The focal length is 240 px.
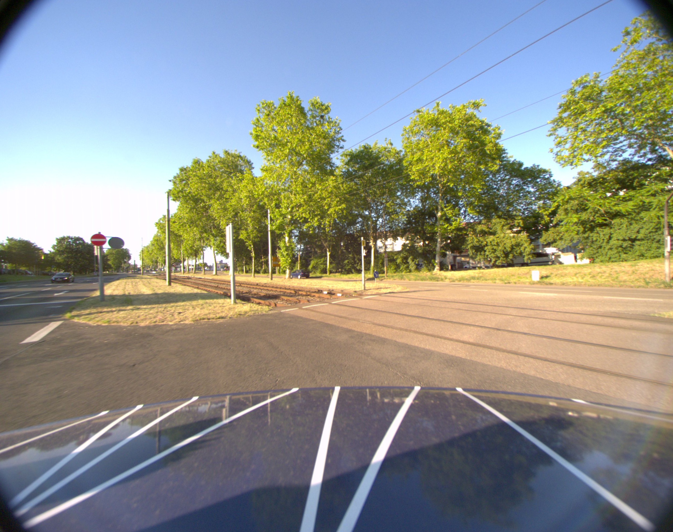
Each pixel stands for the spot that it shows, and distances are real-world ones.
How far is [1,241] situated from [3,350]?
8537 cm

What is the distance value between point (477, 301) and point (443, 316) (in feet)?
12.7

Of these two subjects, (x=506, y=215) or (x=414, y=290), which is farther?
(x=506, y=215)

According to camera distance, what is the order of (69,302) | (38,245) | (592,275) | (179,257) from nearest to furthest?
(69,302)
(592,275)
(38,245)
(179,257)

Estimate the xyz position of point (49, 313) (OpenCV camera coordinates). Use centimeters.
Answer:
(-1209, 188, 990)

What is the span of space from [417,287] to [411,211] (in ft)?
102

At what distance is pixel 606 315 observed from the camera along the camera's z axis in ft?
23.2

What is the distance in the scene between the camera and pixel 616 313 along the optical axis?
24.3 feet

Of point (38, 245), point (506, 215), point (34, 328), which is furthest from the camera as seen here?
point (38, 245)

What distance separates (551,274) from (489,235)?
12791 mm

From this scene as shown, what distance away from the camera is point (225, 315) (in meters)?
7.98

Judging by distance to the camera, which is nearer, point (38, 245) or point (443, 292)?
point (443, 292)

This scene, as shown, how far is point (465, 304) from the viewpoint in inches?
369

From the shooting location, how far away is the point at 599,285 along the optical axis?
1633 cm

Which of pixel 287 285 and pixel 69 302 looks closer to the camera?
pixel 69 302

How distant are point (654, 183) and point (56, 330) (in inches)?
1536

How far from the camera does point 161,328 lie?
22.2 feet

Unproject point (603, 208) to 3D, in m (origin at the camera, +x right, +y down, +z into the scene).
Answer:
(24.94, -5.59, 22.18)

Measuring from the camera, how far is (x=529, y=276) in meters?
21.2

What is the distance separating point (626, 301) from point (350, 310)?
11.9 meters

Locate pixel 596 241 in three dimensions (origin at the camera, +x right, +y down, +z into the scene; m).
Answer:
(25.65, -2.72, 23.47)

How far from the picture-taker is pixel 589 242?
2760 centimetres

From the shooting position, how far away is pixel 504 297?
38.2ft
